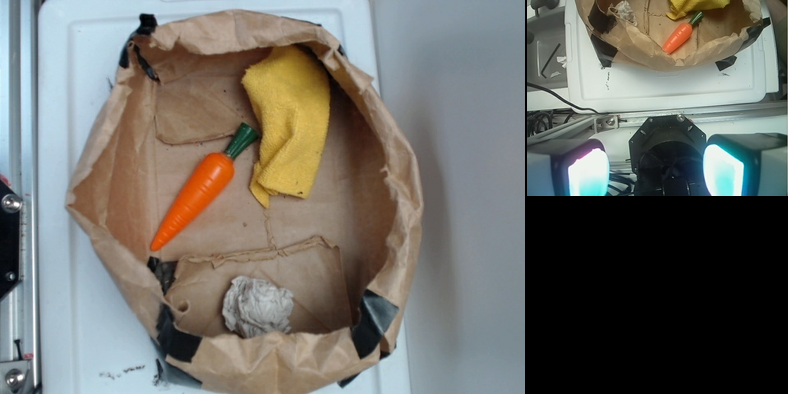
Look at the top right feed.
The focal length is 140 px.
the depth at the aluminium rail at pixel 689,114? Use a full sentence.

The z-distance from the camera to the aluminium rail at pixel 689,114 is 0.252 meters.

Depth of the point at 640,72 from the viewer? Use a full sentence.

The distance from the camera to the point at 640,72 is 0.254 meters.

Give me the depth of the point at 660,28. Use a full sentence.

The distance between the lens and the point at 660,28 is 0.239 meters.

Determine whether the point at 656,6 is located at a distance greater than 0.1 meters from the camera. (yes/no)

Yes

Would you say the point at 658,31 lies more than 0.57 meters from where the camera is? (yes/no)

No

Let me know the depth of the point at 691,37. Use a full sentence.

The image puts the point at 691,37 at a depth of 0.236 meters.

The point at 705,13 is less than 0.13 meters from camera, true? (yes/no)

No

